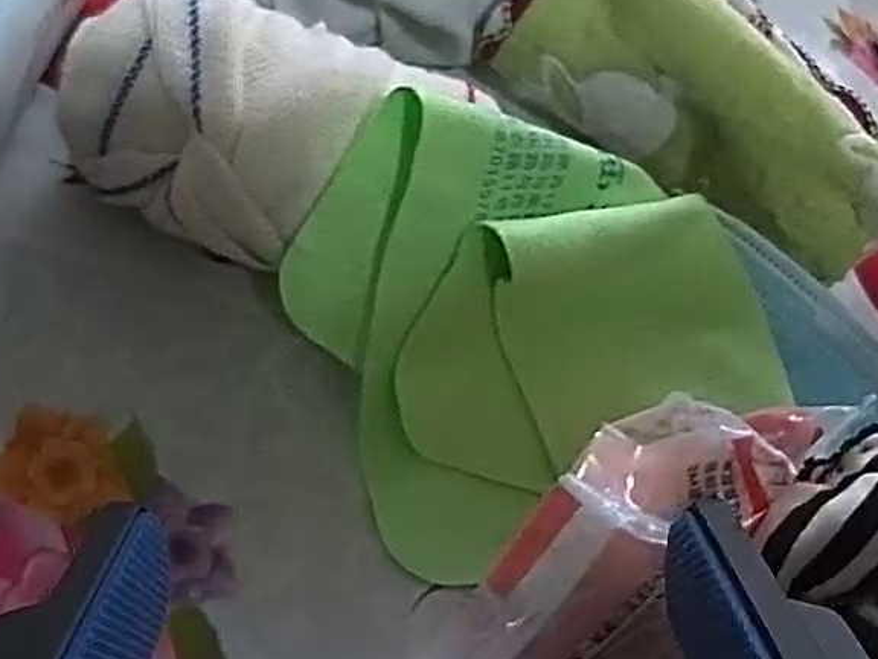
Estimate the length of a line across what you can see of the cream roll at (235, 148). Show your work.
Real size ≈ 4.3 cm
Edge pixels: (197, 245), (289, 17)
Size in the image = √((289 - 197)² + (245 - 17)²) = 246 px
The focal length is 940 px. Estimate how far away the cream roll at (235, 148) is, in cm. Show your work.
Depth = focal length × real size / size in the image = 940 × 4.3 / 246 = 16.4 cm
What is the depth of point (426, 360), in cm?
16.6
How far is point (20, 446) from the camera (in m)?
0.147
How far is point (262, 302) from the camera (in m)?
0.180
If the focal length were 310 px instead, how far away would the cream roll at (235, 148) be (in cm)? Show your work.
Depth = focal length × real size / size in the image = 310 × 4.3 / 246 = 5.4 cm
